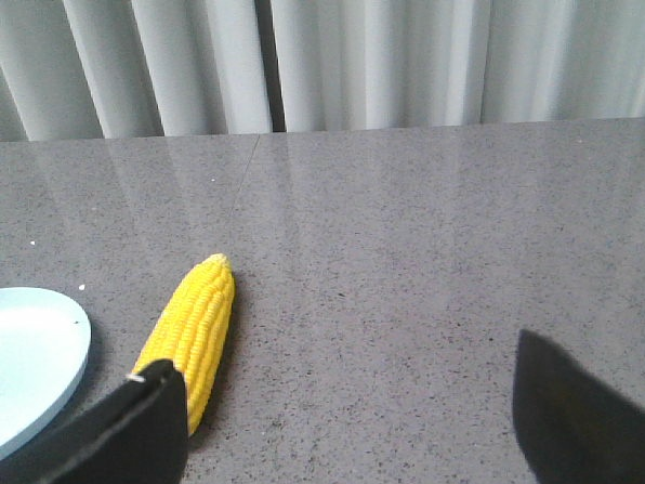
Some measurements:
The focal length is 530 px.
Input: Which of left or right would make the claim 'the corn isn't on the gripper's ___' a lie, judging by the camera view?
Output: left
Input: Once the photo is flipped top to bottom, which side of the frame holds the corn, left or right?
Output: left
